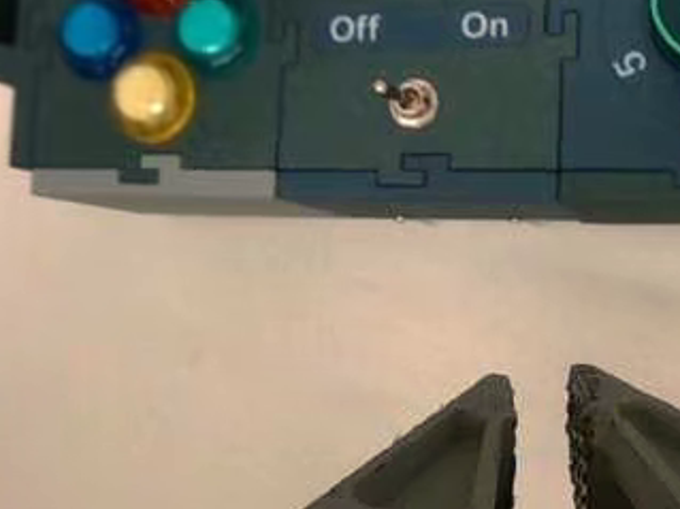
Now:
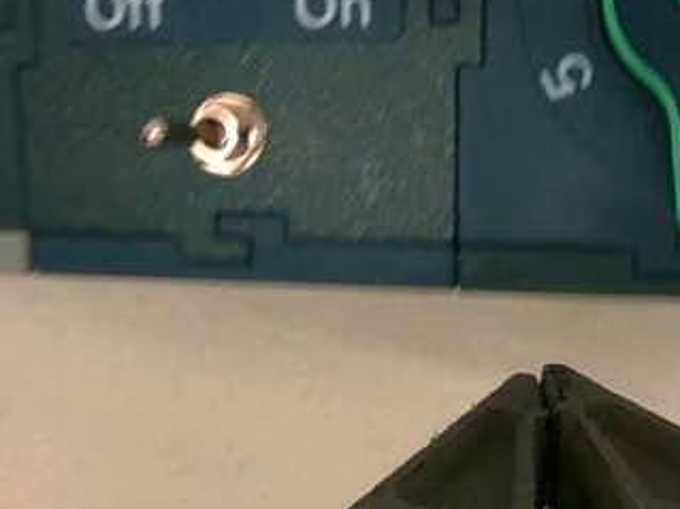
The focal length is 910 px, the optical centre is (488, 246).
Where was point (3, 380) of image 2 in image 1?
[200, 338]
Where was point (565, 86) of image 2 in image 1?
[629, 69]
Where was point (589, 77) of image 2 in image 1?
[644, 64]
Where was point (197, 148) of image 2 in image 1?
[394, 109]
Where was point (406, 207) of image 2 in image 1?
[527, 148]
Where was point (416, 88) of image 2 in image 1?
[535, 73]
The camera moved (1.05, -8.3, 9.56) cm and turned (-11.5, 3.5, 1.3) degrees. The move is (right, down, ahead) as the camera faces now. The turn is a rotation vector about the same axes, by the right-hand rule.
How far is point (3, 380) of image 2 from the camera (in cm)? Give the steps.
In image 1: (200, 338)
Lens distortion: small
With the camera's turn undone = (200, 338) rotated by (11.5, -3.5, -1.3) degrees = (138, 162)
Shift in y = 162 - 380 = -218 px
Pixels from centre = 162 - 246 = -84 px
Depth = (focal length * move down - pixels from centre * move ahead) / shift = (910 * (-8.3) - (-84) * 9.56) / (-218) = (-7553 - (-803.04)) / (-218) = -6749.96 / (-218) = 31.0 cm
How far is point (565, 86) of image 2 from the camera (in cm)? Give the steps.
In image 1: (629, 69)
Lens distortion: small
With the camera's turn undone = (629, 69) rotated by (11.5, -3.5, -1.3) degrees = (573, -132)
Shift in y = -132 - 86 = -218 px
Pixels from centre = -132 - 246 = -378 px
Depth = (focal length * move down - pixels from centre * move ahead) / shift = (910 * (-8.3) - (-378) * 9.56) / (-218) = (-7553 - (-3613.68)) / (-218) = -3939.32 / (-218) = 18.1 cm
